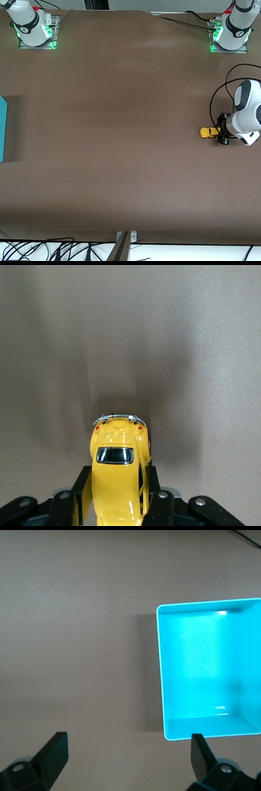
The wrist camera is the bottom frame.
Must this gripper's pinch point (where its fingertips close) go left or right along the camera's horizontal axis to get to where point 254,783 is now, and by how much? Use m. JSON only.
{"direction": "right", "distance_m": 0.058}

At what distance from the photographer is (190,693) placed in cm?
58.2

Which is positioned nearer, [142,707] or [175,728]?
[175,728]

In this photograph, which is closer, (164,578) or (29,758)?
(164,578)

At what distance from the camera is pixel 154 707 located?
59.7 centimetres

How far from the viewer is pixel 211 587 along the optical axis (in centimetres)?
54.3

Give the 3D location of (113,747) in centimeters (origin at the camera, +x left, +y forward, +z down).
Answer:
(4.9, 62.2, 25.7)

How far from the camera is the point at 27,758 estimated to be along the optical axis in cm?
64.2

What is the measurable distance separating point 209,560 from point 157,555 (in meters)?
0.134

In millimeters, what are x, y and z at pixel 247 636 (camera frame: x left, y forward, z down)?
(-295, 507, -61)

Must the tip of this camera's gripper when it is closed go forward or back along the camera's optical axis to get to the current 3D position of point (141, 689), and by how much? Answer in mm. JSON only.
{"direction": "forward", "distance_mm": 429}

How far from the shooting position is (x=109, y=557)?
55.3cm

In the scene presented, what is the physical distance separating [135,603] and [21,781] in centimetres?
51.2

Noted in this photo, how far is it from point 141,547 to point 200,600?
207mm

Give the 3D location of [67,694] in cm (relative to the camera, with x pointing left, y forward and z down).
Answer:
(17.9, 61.1, 9.8)

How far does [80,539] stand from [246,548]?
1.418 ft

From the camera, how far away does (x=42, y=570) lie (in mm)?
570

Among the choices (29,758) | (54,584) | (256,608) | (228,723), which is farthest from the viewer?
(29,758)

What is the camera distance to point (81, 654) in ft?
1.942

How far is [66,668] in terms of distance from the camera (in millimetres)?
600

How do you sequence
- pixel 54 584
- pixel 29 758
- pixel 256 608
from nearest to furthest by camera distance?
pixel 256 608
pixel 54 584
pixel 29 758

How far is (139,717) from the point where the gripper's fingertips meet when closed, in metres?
0.452

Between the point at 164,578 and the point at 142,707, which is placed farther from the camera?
the point at 142,707

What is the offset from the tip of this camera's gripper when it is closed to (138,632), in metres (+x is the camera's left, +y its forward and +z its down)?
(-0.021, 0.409, -0.136)

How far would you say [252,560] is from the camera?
0.526 m

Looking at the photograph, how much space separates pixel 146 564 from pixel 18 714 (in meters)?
0.554

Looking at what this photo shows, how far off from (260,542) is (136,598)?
13.88 inches
